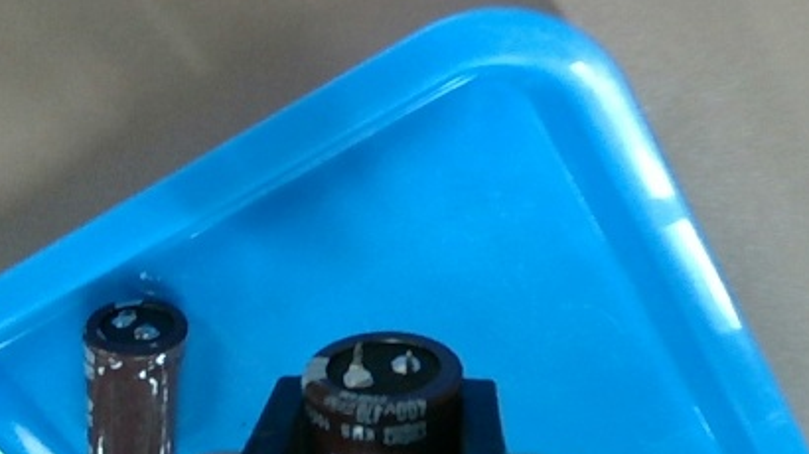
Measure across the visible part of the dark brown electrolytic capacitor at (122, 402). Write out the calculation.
Real span ≈ 2.5 cm
Endpoints: (87, 402), (176, 402)
Span in the image = 176 - 87 = 89 px
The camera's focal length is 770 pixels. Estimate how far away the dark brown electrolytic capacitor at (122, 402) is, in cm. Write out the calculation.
Distance from the camera = focal length * real span / span in the image = 770 * 2.5 / 89 = 21.6 cm
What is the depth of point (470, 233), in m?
0.234
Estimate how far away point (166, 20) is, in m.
0.212
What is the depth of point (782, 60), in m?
0.218
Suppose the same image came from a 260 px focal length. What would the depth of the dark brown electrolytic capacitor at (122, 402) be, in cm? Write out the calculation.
Distance from the camera = focal length * real span / span in the image = 260 * 2.5 / 89 = 7.3 cm
